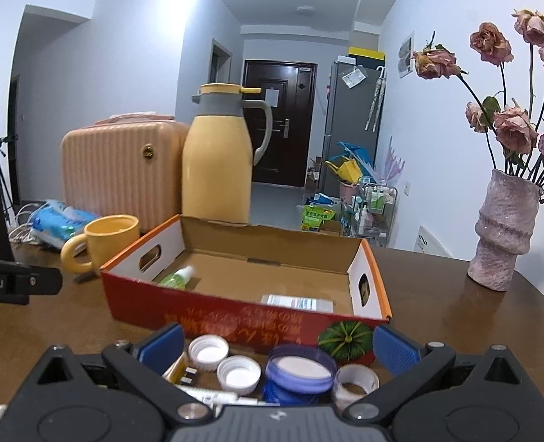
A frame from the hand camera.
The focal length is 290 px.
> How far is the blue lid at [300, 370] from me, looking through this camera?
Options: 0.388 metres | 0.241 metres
0.241 metres
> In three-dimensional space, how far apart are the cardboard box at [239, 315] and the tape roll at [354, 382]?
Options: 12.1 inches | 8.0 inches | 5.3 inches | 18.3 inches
5.3 inches
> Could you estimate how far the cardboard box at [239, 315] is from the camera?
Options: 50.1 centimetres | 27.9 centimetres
27.9 centimetres
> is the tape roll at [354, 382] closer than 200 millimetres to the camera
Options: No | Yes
No
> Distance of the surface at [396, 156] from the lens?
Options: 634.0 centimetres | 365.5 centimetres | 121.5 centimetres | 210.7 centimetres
210.7 centimetres
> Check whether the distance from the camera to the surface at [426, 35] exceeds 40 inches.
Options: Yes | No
Yes
